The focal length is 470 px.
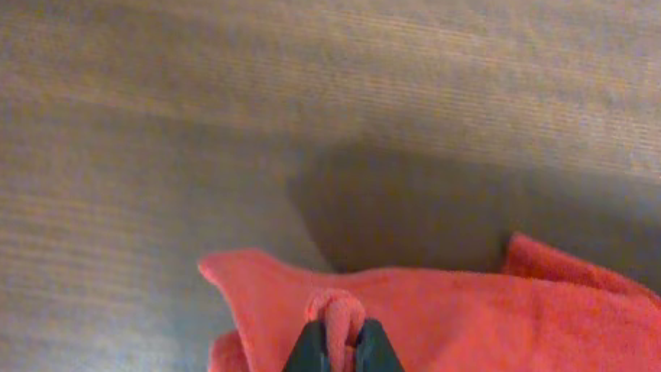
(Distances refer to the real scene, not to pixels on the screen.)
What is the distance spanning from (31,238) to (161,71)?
4.57 inches

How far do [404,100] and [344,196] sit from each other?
2.33 inches

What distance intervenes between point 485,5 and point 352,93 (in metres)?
0.084

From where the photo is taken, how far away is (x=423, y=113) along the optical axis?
245 mm

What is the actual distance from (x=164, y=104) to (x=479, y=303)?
19.3 cm

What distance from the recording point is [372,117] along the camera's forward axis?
0.811 feet

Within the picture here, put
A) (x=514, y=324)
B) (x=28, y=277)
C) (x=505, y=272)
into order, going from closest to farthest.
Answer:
(x=514, y=324)
(x=505, y=272)
(x=28, y=277)

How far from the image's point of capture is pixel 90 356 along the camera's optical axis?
25.9 centimetres

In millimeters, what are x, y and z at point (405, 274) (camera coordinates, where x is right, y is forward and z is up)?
(39, 240, -45)

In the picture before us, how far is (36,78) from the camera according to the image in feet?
0.859

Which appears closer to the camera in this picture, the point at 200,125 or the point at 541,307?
the point at 541,307

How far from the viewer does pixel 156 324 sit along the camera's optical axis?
10.10 inches

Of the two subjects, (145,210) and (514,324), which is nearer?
(514,324)

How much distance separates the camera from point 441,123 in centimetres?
24.4

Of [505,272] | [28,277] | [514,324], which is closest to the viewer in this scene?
[514,324]

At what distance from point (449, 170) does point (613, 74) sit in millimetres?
99

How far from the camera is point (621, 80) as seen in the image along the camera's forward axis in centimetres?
23.7

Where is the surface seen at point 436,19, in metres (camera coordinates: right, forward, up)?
(0.056, 0.244, 0.088)

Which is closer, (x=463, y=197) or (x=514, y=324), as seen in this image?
(x=514, y=324)

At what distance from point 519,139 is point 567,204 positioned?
0.138 feet

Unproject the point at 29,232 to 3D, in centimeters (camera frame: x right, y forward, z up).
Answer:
(-16.5, 26.2, -2.5)

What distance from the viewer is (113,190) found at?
25.8 centimetres

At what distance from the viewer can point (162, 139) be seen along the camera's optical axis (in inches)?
10.09
